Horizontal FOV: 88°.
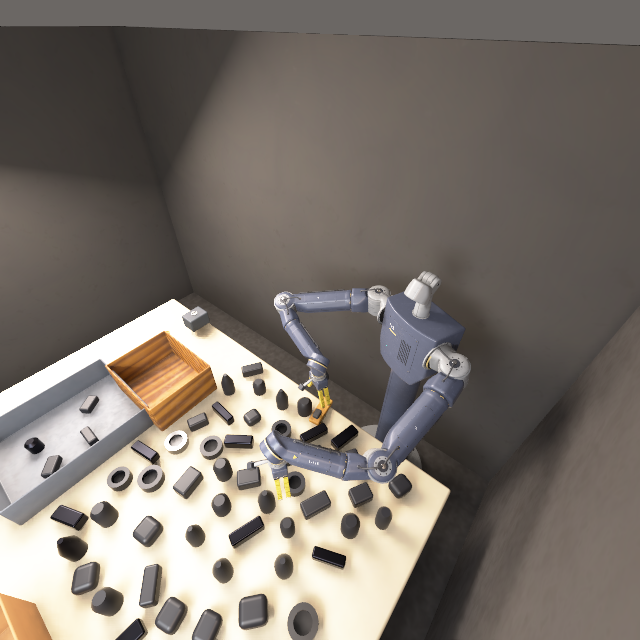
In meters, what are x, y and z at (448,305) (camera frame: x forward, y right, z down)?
(1.666, 0.647, -0.073)

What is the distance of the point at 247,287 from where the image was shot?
285.2 centimetres

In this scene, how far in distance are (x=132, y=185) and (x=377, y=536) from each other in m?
2.972

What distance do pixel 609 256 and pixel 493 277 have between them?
388mm

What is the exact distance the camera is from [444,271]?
1.581 metres

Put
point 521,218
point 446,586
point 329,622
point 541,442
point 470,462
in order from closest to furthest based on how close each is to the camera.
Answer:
point 329,622 < point 521,218 < point 541,442 < point 446,586 < point 470,462

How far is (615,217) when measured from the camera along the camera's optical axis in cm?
108.5

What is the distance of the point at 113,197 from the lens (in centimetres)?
262.8

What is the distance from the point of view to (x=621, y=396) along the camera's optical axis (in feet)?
3.014

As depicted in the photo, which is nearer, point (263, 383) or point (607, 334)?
point (607, 334)

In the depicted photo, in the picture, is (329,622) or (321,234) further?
(321,234)

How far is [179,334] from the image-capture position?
2.123 metres

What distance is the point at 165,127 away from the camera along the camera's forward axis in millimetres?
2391

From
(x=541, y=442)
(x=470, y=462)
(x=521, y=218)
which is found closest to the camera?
(x=521, y=218)

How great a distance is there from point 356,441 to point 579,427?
876 mm

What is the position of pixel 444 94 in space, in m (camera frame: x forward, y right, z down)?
(1.206, 0.454, -0.822)

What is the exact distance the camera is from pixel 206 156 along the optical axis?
7.438ft

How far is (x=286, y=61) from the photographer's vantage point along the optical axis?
1.529 m

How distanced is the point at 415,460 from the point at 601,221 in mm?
1728

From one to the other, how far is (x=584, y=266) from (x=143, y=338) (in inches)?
89.94

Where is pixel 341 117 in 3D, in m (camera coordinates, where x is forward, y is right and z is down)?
(1.503, 0.098, -0.919)

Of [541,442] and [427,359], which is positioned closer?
[427,359]

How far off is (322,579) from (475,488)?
54.56 inches
